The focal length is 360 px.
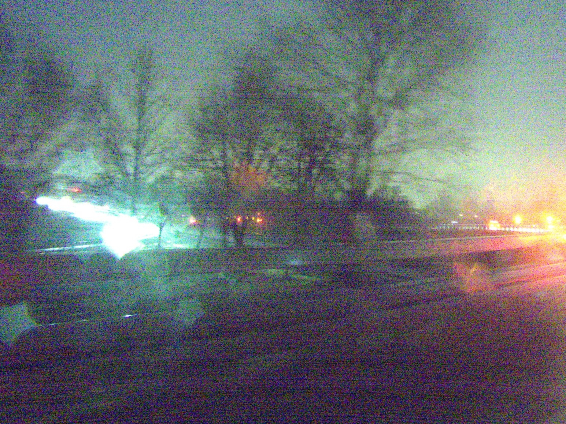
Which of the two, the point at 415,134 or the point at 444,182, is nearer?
the point at 415,134

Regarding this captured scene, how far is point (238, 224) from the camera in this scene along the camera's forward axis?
27.6m

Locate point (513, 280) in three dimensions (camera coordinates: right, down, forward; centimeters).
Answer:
(309, 88, 478)

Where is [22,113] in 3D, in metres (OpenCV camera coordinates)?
(-9.43, -3.43, 13.21)

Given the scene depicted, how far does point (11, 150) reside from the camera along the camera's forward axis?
14100 mm

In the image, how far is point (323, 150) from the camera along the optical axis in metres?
13.1

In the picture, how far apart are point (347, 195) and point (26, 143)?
11250 millimetres

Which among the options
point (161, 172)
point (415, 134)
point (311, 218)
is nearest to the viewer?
point (415, 134)

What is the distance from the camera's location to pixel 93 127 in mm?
15425

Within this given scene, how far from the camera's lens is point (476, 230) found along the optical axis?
452 centimetres

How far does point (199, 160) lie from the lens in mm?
21339

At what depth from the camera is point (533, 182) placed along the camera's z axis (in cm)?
571

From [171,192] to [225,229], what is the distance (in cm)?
370

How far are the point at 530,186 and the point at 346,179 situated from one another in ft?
24.6

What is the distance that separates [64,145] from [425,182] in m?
14.8

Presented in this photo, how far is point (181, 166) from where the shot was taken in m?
20.3

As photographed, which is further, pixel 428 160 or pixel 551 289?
pixel 428 160

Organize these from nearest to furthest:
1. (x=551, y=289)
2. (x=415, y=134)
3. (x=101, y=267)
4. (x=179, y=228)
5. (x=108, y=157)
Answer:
(x=551, y=289) → (x=415, y=134) → (x=108, y=157) → (x=101, y=267) → (x=179, y=228)

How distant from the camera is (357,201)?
12.8 m

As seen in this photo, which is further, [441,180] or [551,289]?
[441,180]

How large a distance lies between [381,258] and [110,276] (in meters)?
22.1

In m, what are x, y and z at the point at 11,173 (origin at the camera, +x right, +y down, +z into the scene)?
(-10.51, -1.44, 14.11)

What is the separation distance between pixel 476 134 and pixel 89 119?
51.3 ft
